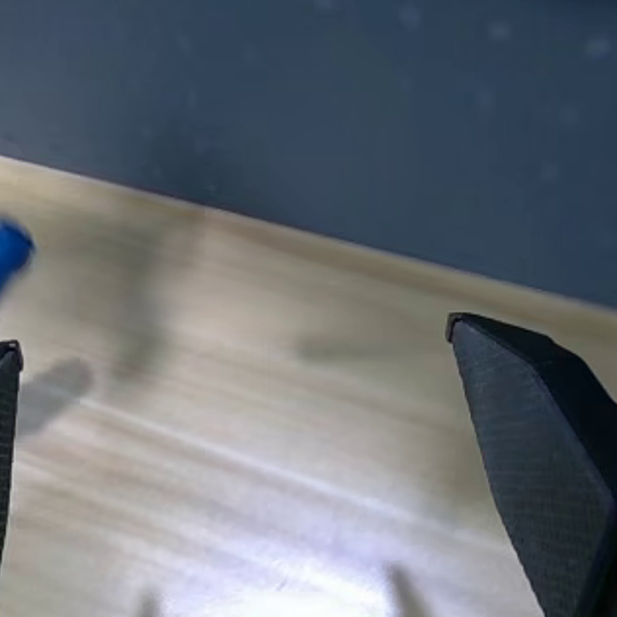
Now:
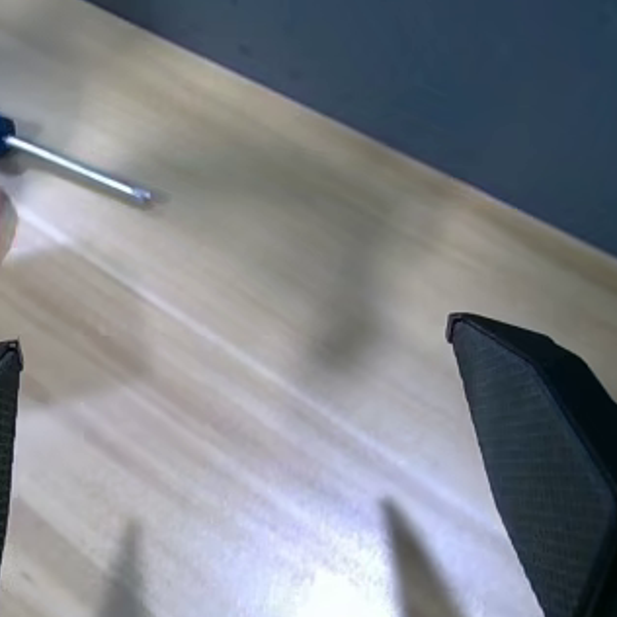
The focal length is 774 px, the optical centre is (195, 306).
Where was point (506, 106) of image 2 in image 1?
[216, 138]
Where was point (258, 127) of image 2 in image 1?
[37, 199]
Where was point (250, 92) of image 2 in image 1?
[26, 172]
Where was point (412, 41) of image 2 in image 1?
[133, 102]
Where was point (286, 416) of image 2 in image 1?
[95, 427]
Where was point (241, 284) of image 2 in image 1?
[41, 328]
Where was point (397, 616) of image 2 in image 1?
[213, 563]
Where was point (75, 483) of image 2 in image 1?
out of view
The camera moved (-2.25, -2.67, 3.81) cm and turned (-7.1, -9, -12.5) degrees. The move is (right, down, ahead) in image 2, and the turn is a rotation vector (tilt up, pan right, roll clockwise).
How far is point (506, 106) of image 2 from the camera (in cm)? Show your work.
Match in image 1: (216, 138)
Lens distortion: small
Without the rotation = (216, 138) rotated by (7.1, 9, 12.5) degrees = (390, 53)
Shift in x = 390 - 506 = -116 px
Pixels from centre = 390 - 195 = 195 px
Depth = (focal length × move right - pixels from centre × move ahead) / shift = (774 × (-2.25) - 195 × 3.81) / (-116) = (-1741.5 - 742.95) / (-116) = -2484.45 / (-116) = 21.4 cm
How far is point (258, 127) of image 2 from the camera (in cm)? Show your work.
Match in image 1: (37, 199)
Lens distortion: small
Without the rotation = (37, 199) rotated by (7.1, 9, 12.5) degrees = (195, 83)
Shift in x = 195 - 258 = -63 px
Pixels from centre = 195 - 195 = 0 px
Depth = (focal length × move right - pixels from centre × move ahead) / shift = (774 × (-2.25) - 0 × 3.81) / (-63) = (-1741.5 - 0) / (-63) = -1741.5 / (-63) = 27.6 cm
